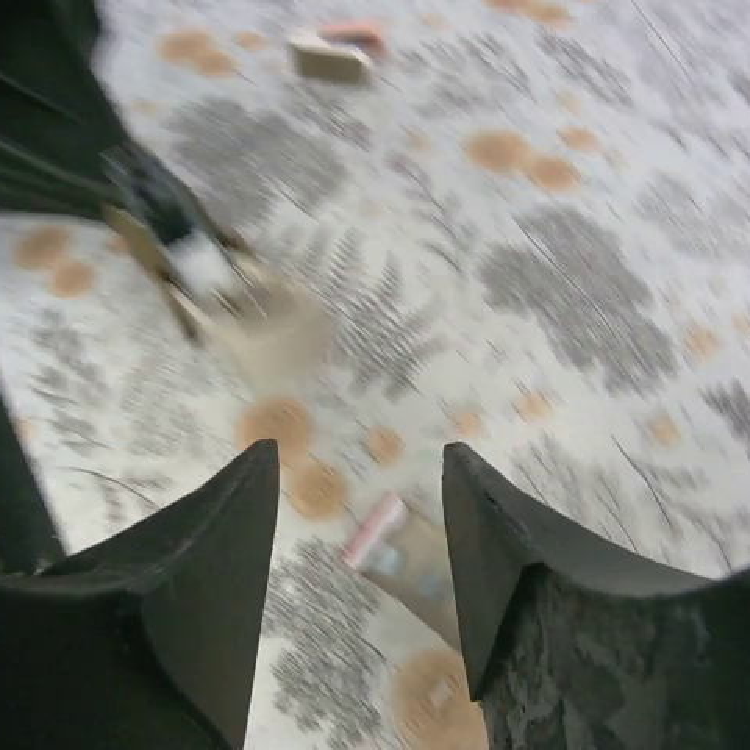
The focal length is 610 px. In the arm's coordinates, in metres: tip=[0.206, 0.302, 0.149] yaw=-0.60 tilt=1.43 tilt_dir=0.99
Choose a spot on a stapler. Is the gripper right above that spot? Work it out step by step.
Stapler: pixel (239, 305)
Where the gripper would land: (396, 590)
Gap right in the picture ≈ -0.031 m
Gap up in the picture ≈ 0.040 m
Picture right, in the arm's axes = (cos(yaw), sin(yaw)) = (cos(-0.60), sin(-0.60)) = (0.825, -0.565)
Picture up, in the arm's axes = (-sin(yaw), cos(yaw)) = (0.565, 0.825)
Move = gap right * picture right + gap up * picture up = -0.031 * (0.825, -0.565) + 0.040 * (0.565, 0.825) = (-0.003, 0.051) m
Goal = tip + move = (0.206, 0.302) + (-0.003, 0.051) = (0.203, 0.353) m
Length of the move = sqrt((-0.003)^2 + 0.051^2) = 0.051 m
Lined up (within 0.02 m)? 0.051 >= 0.02, so no
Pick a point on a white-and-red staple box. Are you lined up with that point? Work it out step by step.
White-and-red staple box: pixel (403, 544)
Where the gripper would land: (396, 590)
Gap right in the picture ≈ 0.003 m
Gap up in the picture ≈ 0.022 m
Picture right, in the arm's axes = (cos(yaw), sin(yaw)) = (cos(-0.60), sin(-0.60)) = (0.825, -0.565)
Picture up, in the arm's axes = (-sin(yaw), cos(yaw)) = (0.565, 0.825)
Move = gap right * picture right + gap up * picture up = 0.003 * (0.825, -0.565) + 0.022 * (0.565, 0.825) = (0.015, 0.016) m
Goal = tip + move = (0.206, 0.302) + (0.015, 0.016) = (0.221, 0.318) m
Length of the move = sqrt(0.015^2 + 0.016^2) = 0.022 m
Lined up (within 0.02 m)? 0.022 >= 0.02, so no
